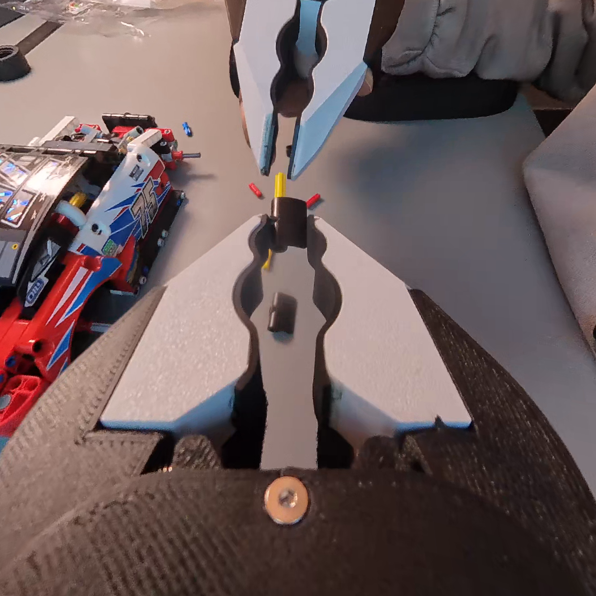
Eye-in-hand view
- Estimate the distance between the camera and the surface at (408, 65).
- About 291 millimetres.
- Estimate the distance between the camera and the surface at (236, 359).
- About 78 millimetres.
- Estimate the distance between the camera and the surface at (213, 346).
- About 80 millimetres.
- Estimate the distance between the camera and the surface at (122, 207).
- About 217 millimetres.
- Estimate the distance between the camera and the surface at (309, 151).
- About 159 millimetres.
